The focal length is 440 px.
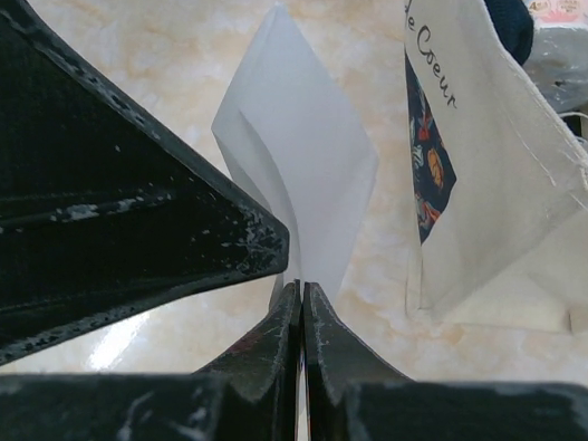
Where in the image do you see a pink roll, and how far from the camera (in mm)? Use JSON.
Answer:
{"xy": [571, 18], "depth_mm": 271}

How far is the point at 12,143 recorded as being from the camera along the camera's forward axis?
3.02 inches

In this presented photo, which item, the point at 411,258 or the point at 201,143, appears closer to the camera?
the point at 411,258

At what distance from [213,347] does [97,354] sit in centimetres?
10.1

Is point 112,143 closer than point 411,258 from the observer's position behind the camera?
Yes

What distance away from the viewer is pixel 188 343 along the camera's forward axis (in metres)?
0.373

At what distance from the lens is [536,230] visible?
16.5 centimetres

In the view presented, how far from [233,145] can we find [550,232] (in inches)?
4.64

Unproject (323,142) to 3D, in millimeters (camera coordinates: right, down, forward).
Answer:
(11, -29, 163)

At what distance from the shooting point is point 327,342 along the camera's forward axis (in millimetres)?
92

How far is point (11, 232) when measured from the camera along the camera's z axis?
7.9 centimetres

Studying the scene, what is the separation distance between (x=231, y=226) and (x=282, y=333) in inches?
1.07

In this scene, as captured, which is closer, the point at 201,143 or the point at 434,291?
the point at 434,291

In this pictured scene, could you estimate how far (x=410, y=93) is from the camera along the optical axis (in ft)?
0.957

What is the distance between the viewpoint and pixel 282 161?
153mm

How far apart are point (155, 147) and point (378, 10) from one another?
0.460 meters

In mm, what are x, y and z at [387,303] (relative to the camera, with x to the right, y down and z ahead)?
(80, 70, 368)

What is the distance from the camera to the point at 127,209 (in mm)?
89

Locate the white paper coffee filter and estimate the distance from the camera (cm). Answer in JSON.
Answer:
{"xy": [298, 162], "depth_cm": 15.7}
